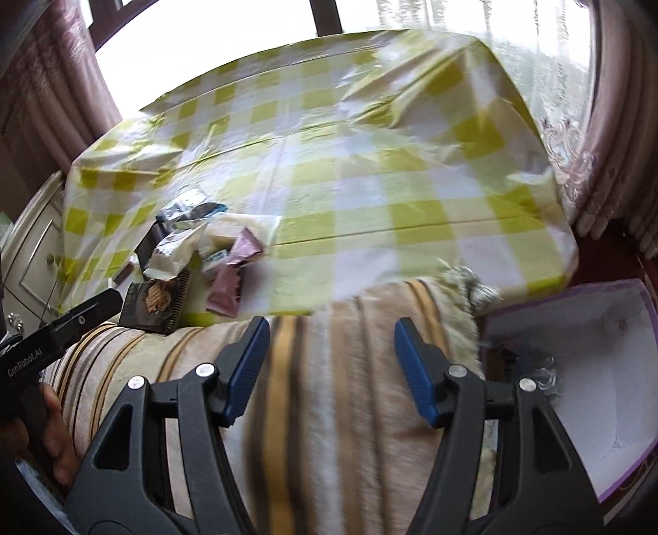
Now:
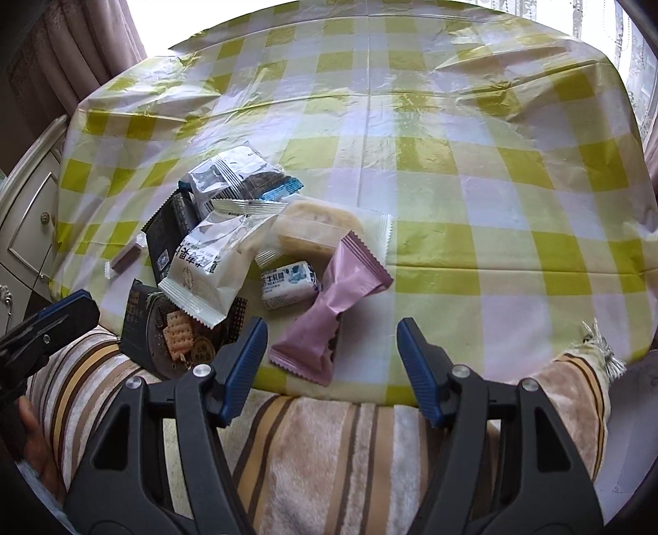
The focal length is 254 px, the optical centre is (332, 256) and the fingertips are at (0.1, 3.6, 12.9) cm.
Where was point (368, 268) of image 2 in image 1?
[252, 244]
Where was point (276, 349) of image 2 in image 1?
[208, 300]
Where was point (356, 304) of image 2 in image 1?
[247, 265]
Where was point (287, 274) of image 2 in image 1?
[215, 257]
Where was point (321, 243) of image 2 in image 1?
[233, 236]
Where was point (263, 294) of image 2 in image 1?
[202, 270]
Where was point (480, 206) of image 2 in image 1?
[347, 197]
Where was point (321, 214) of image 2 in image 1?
[234, 221]
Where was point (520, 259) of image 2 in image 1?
[374, 224]
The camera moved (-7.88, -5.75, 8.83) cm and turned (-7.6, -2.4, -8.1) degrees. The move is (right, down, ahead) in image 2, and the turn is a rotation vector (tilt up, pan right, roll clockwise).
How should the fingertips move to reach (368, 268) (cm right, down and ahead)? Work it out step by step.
Same point in image 1: (252, 244)
Lens distortion: small
Without the rotation = (252, 244) rotated by (7.6, 2.4, 8.1) degrees = (267, 200)
Parallax in x = 267 − 368 = -101 px
Pixels from centre = 267 − 332 = -65 px
Depth = (focal length × move right − pixels from centre × move ahead) ÷ parallax = (254 × (-7.88) − (-65) × 8.83) ÷ (-101) = (-2001.52 − (-573.95)) ÷ (-101) = -1427.57 ÷ (-101) = 14.1 cm
Right of the camera = (x − centre x) × depth ÷ focal length = (368 − 332) × 14.1 ÷ 254 = 2.0 cm
Down from the camera = (y − centre y) × depth ÷ focal length = (268 − 256) × 14.1 ÷ 254 = 0.7 cm
From the fingertips = (right, down, depth) − fingertips = (2.0, 0.7, 14.1) − (0.1, 3.6, 12.9) = (1.9, -2.9, 1.2) cm
Between the fingers? no
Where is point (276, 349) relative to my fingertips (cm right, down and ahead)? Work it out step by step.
Same point in image 1: (208, 300)
Lens distortion: large, but it has little effect on this depth
Without the rotation = (208, 300) rotated by (7.6, 2.4, 8.1) degrees = (220, 249)
Parallax in y = 249 − 349 = -100 px
Pixels from centre = 249 − 256 = -7 px
Depth = (focal length × move down − pixels from centre × move ahead) ÷ parallax = (254 × (-5.75) − (-7) × 8.83) ÷ (-100) = (-1460.5 − (-61.81)) ÷ (-100) = -1398.69 ÷ (-100) = 14.0 cm
Right of the camera ≈ -3.3 cm
Down from the camera ≈ 5.4 cm
From the fingertips = (right, down, depth) − fingertips = (-3.3, 5.4, 14.0) − (0.1, 3.6, 12.9) = (-3.4, 1.8, 1.1) cm
Between the fingers? no
